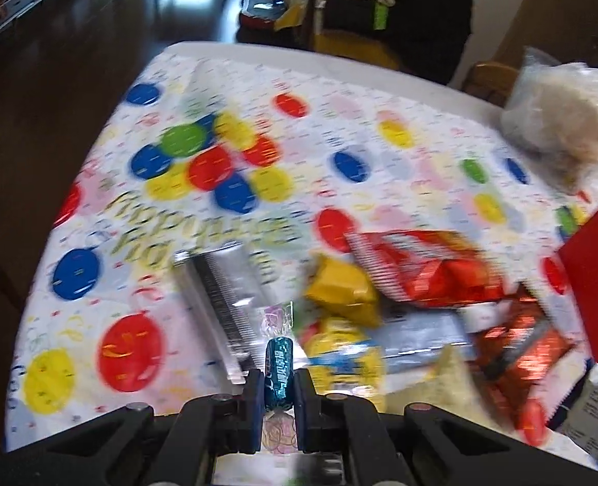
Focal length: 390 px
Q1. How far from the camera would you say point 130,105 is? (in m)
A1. About 0.372 meters from the camera.

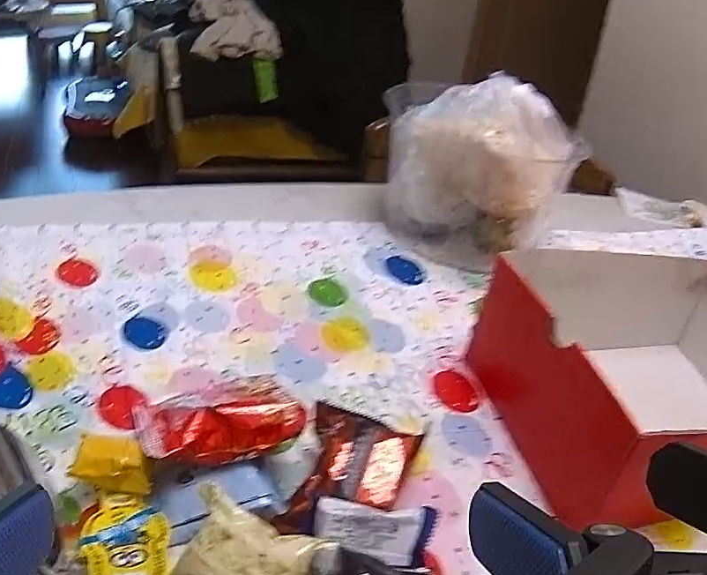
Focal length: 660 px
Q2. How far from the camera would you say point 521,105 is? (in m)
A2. About 0.659 meters from the camera.

